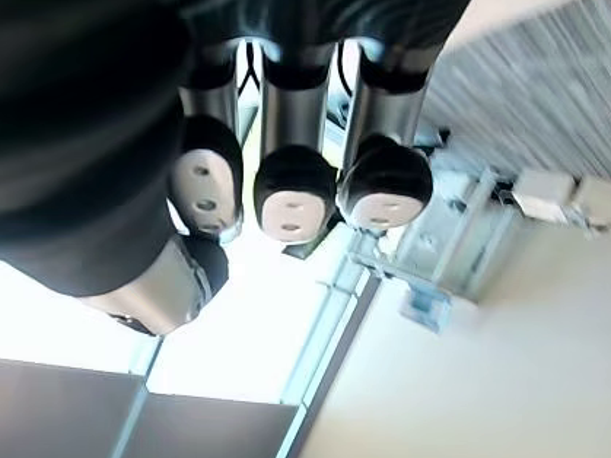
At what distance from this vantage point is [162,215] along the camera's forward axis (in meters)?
0.082

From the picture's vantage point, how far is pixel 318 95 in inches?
4.63

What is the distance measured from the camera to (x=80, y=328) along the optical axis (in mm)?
2049

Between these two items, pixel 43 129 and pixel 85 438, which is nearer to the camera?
pixel 43 129

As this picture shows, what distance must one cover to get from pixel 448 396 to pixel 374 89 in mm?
2074

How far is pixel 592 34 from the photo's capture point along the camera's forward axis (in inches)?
42.44

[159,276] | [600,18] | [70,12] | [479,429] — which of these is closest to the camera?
[70,12]

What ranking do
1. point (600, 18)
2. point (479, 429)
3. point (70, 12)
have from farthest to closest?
point (479, 429), point (600, 18), point (70, 12)

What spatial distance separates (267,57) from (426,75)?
38mm

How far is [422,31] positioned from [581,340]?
1.852 m

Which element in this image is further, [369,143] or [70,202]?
[369,143]

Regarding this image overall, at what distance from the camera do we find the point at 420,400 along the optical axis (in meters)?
2.031

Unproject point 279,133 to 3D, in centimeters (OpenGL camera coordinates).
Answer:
(-0.7, 2.5, -12.2)

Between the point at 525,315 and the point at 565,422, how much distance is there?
1.355 feet

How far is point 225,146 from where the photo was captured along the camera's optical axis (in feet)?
0.341

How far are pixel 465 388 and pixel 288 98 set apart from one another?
6.640 ft

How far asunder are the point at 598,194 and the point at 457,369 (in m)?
0.848

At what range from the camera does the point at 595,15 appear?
1032 millimetres

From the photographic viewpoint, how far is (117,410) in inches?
84.90

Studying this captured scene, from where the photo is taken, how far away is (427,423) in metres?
1.963

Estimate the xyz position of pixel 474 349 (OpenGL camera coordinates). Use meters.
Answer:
(0.718, -0.518, -1.916)

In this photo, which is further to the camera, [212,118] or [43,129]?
[212,118]

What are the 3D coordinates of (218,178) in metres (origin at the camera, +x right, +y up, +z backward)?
(-0.020, 0.012, -0.104)
